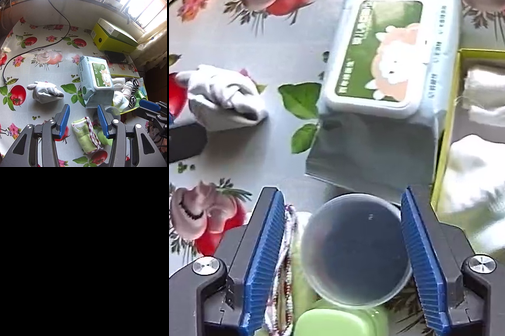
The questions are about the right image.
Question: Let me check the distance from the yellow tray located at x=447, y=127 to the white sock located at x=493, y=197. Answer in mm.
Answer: 58

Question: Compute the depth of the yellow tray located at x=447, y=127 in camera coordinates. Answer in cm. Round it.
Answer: 23

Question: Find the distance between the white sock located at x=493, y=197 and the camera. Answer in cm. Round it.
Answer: 21

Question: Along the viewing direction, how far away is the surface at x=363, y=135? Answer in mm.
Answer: 232

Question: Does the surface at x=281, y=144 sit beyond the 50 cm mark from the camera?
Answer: No

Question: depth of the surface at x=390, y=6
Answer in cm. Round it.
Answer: 23

